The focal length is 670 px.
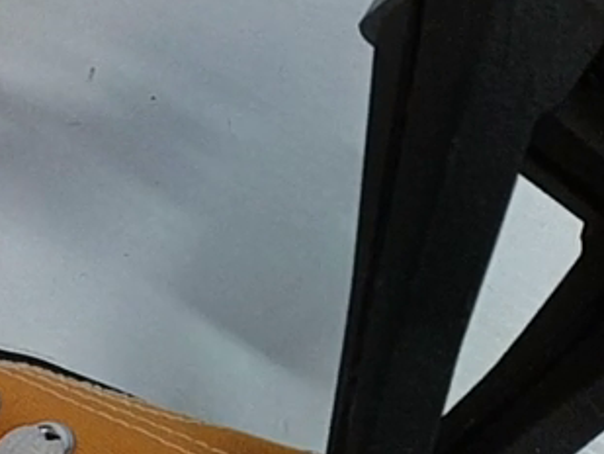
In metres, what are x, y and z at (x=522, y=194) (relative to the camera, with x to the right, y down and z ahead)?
(0.072, -0.011, 0.210)

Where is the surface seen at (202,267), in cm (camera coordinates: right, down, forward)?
(-2.8, 1.1, 18.3)

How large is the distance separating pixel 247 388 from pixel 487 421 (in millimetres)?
90

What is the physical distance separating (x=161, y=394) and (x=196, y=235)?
47 millimetres

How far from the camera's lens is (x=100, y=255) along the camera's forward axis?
0.18 m

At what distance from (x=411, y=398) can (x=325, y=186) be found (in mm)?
127

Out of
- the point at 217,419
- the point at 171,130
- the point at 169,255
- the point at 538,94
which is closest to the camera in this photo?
the point at 538,94

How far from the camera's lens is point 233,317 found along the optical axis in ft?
0.58

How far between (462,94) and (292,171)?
0.443 ft

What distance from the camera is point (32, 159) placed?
19.3cm

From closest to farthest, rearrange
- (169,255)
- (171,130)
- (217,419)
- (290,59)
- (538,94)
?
1. (538,94)
2. (217,419)
3. (169,255)
4. (171,130)
5. (290,59)

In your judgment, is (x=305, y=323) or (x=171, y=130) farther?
(x=171, y=130)

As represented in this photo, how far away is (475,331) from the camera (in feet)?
0.60

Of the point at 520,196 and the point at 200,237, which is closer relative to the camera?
the point at 200,237

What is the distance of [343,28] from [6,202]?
0.13 metres

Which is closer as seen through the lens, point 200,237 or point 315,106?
point 200,237

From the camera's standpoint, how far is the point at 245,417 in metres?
0.16

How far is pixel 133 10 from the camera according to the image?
8.97 inches

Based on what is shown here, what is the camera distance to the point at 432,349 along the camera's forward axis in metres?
0.08

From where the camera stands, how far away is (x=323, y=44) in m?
0.23

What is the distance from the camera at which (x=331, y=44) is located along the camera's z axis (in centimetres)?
23.1

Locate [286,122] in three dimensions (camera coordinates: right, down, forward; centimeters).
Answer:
(-0.5, -3.3, 21.1)
